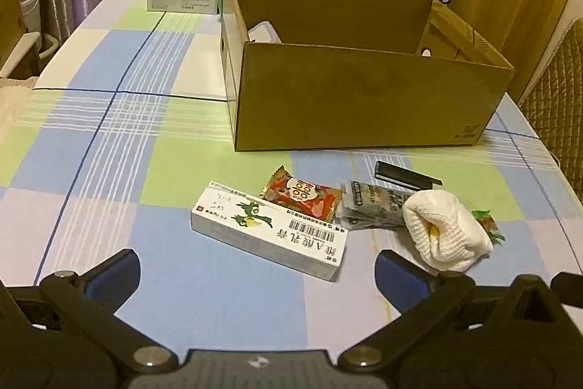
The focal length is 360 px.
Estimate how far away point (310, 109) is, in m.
0.350
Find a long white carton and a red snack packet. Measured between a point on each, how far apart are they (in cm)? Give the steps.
Long white carton: at (290, 238), depth ≈ 28.1 cm
Red snack packet: at (317, 201), depth ≈ 32.8 cm
Gap across the image ≈ 3.8 cm
Depth gap = 32.8 − 28.1 = 4.7 cm
Straight-line distance = √(gap across the image² + depth gap²) = √(3.8² + 4.7²) = 6.0 cm
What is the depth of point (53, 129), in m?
0.372
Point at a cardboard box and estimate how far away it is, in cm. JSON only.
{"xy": [349, 77], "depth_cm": 32.6}
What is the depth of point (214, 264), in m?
0.287
